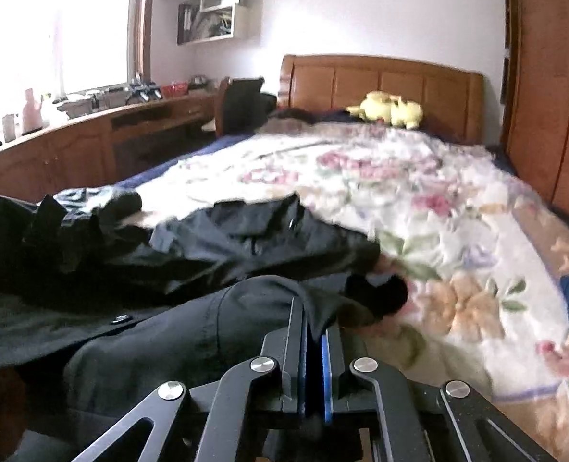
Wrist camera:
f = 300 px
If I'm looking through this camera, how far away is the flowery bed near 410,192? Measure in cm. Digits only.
86.9
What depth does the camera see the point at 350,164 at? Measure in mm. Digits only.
1136
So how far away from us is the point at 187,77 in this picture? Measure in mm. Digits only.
2187
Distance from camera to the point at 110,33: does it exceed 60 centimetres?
yes
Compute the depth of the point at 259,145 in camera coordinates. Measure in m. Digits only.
1.379
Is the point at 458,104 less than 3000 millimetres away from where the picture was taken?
yes
